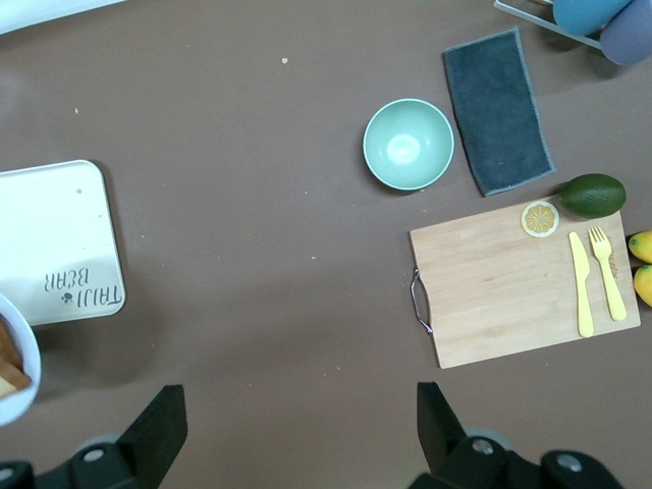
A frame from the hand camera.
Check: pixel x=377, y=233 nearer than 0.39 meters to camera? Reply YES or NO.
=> NO
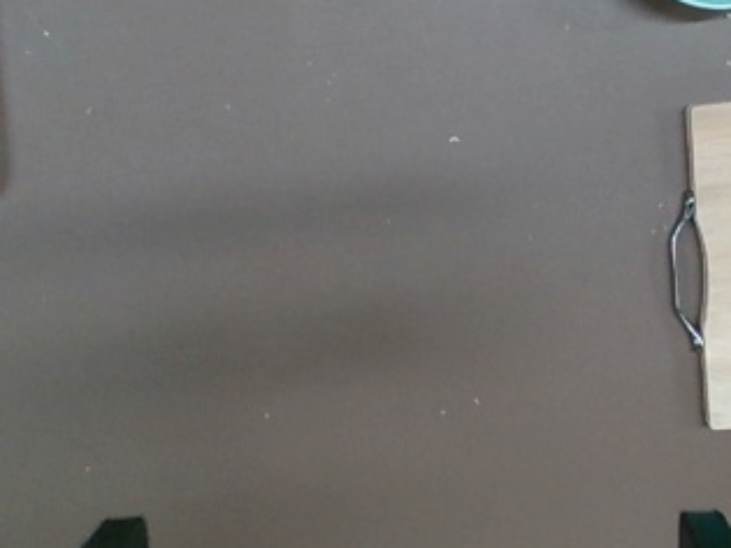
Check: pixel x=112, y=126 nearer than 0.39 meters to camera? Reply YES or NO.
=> NO
